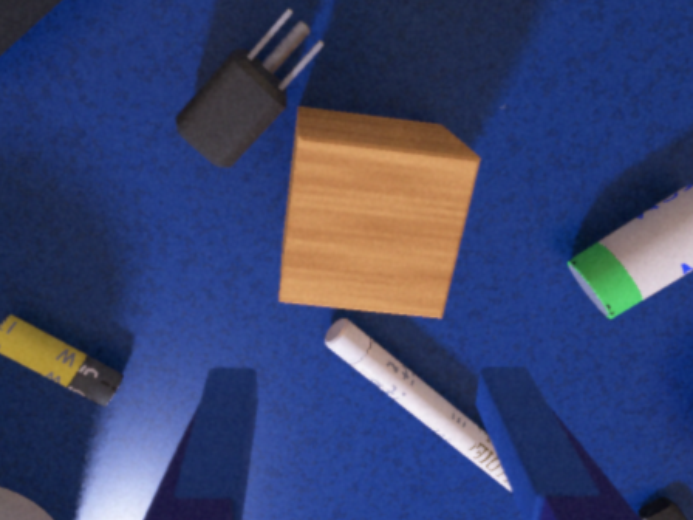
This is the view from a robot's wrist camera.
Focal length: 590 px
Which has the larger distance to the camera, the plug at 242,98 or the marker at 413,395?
the marker
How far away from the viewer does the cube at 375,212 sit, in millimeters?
169 mm
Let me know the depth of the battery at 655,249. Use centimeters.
21.2 cm
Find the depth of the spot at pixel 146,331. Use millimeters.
236 mm
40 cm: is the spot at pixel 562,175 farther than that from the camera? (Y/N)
N
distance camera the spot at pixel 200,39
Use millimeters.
194 mm
